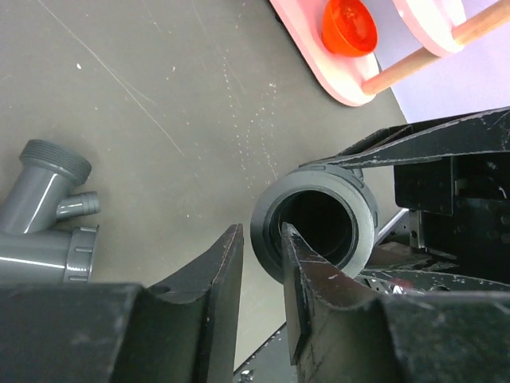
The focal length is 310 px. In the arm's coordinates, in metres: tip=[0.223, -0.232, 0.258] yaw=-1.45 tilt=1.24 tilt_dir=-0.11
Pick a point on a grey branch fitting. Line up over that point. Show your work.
Grey branch fitting: at (37, 253)
Spot straight below the gripper: (147, 264)
Offset right in the picture ~ -0.101 m
Offset up in the picture ~ 0.001 m
Picture right, in the arm's axes = (cos(yaw), sin(yaw)) = (cos(-1.45), sin(-1.45)) = (0.121, -0.993)
Picture up, in the arm's axes = (-sin(yaw), cos(yaw)) = (0.993, 0.121)
Move = offset right * picture right + offset up * picture up = -0.101 * (0.121, -0.993) + 0.001 * (0.993, 0.121) = (-0.011, 0.100) m
Goal = tip + move = (0.223, -0.232) + (-0.011, 0.100) = (0.212, -0.132) m
Length of the move = sqrt((-0.011)**2 + 0.100**2) = 0.101 m
Lined up before moving (within 0.02 m)? 0.101 >= 0.02, so no
